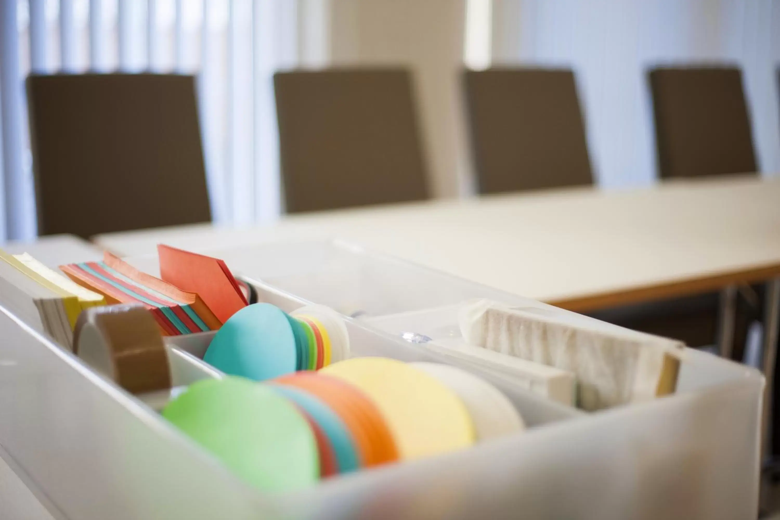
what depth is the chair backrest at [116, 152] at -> The camera is 339.6 centimetres from the chair backrest at [116, 152].
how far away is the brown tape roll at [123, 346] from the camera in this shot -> Approximately 129.4 centimetres.
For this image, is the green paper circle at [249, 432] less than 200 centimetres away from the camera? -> yep
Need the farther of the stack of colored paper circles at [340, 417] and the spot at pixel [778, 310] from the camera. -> It's the spot at pixel [778, 310].
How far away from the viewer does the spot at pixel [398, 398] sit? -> It's 122.3 centimetres away.
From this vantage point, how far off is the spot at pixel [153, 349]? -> Approximately 130.4 centimetres.
